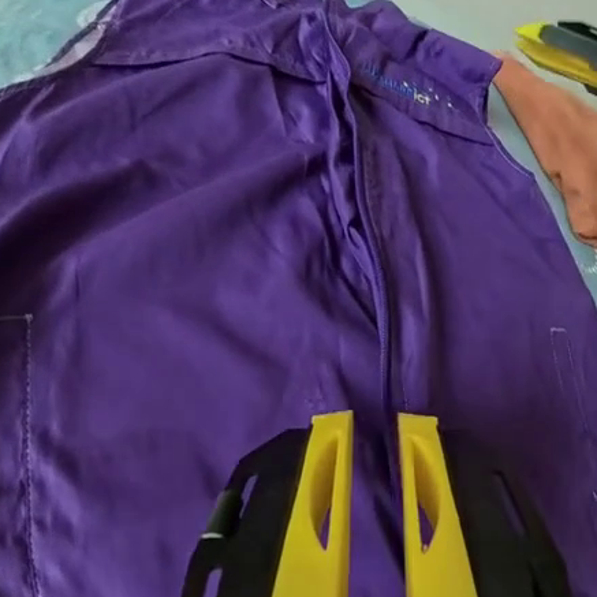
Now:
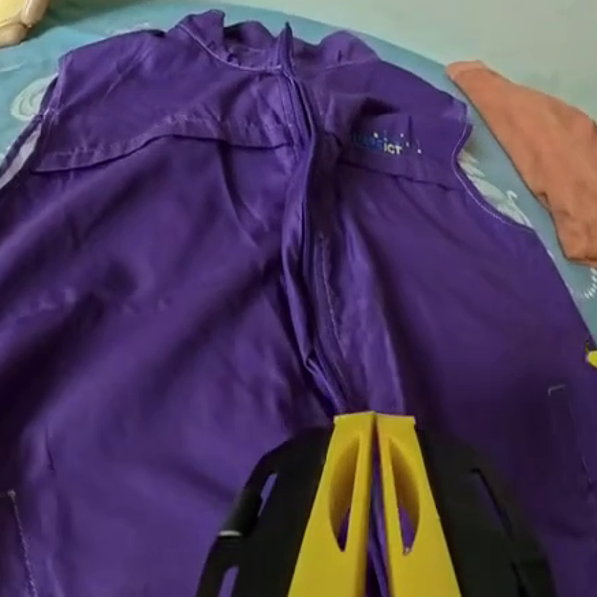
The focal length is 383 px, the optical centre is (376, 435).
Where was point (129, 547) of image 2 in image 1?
[141, 384]
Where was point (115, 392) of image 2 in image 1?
[154, 241]
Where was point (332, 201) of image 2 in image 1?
[369, 128]
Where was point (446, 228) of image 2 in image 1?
[468, 180]
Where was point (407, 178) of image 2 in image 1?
[433, 127]
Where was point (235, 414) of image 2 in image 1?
[268, 280]
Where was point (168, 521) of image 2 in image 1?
[187, 364]
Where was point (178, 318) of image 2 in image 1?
[223, 193]
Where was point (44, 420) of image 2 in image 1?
[77, 255]
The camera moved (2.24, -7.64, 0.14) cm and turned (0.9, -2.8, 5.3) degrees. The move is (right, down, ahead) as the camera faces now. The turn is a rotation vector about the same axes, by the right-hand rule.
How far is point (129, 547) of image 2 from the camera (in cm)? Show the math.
Same point in image 1: (141, 384)
Lens distortion: too large to triangulate
Depth by eye ≈ 18.7 cm
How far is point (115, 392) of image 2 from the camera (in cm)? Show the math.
Same point in image 1: (154, 241)
Lens distortion: too large to triangulate
Depth by eye ≈ 20.0 cm
